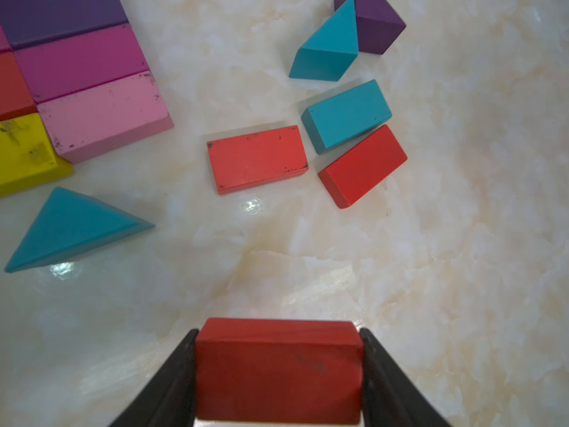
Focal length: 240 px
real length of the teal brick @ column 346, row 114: 2.5 inches
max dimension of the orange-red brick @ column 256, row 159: 2.3 inches
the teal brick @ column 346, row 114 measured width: 1.2 inches
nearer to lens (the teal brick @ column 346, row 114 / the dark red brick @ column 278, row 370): The dark red brick
